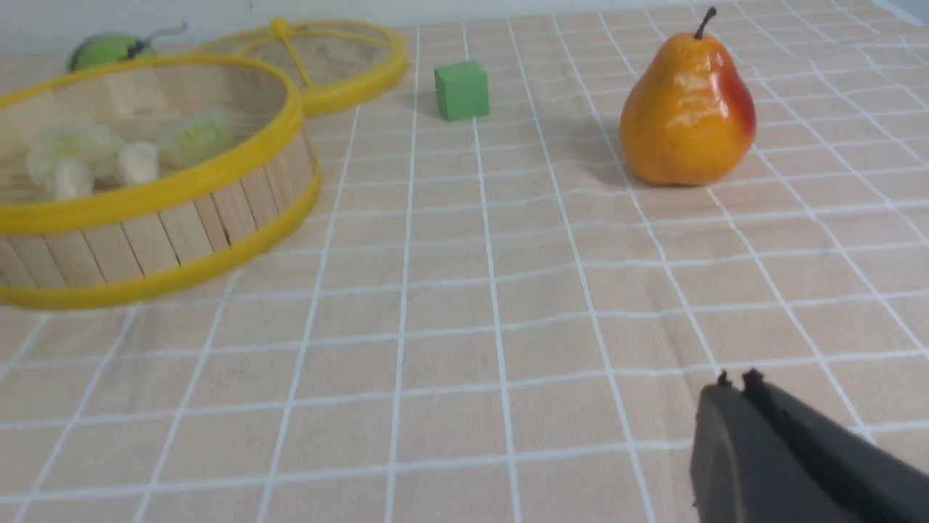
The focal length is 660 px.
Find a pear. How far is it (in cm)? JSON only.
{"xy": [686, 115], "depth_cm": 39.4}
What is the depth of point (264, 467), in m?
0.275
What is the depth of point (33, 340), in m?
0.353
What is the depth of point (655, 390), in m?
0.293
